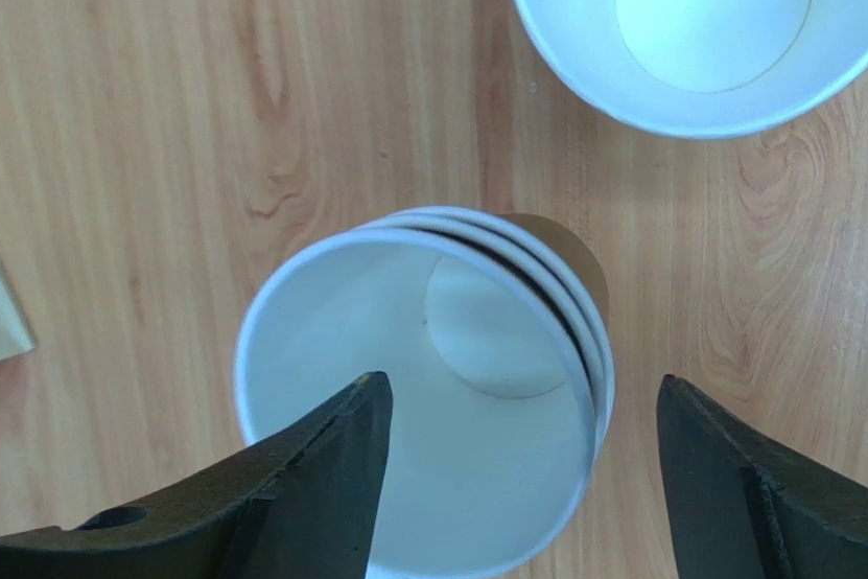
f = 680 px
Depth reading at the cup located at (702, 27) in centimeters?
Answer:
22.5 cm
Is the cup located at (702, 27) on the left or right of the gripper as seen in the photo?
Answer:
right
